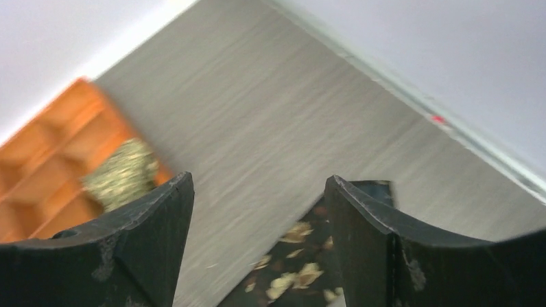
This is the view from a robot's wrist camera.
Is the orange tray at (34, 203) to the gripper's left or to its right?
1. right
2. left
2. left
What is the projected distance from the fingertips to the orange tray along the approach direction?
1. 243 mm
2. 116 mm
2. 116 mm
